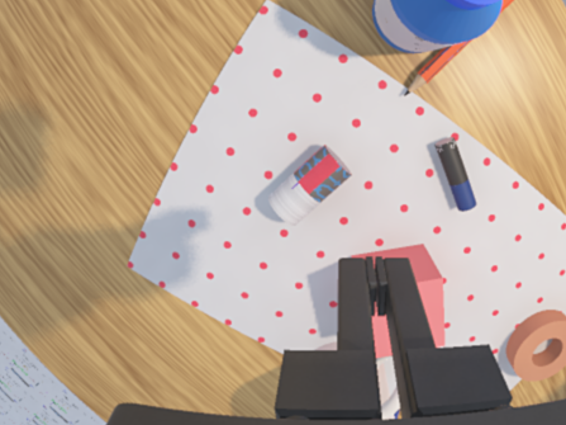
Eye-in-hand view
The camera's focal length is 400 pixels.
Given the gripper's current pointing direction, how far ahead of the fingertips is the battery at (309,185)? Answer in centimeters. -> 12.1 centimeters.
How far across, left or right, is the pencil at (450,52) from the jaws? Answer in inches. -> 2.3 inches to the right.
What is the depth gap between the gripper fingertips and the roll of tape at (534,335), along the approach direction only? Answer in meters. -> 0.127 meters.
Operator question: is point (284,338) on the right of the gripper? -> Nope.
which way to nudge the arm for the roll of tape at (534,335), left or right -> Right.
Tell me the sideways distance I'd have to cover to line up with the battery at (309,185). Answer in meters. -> 0.029 meters to the left.
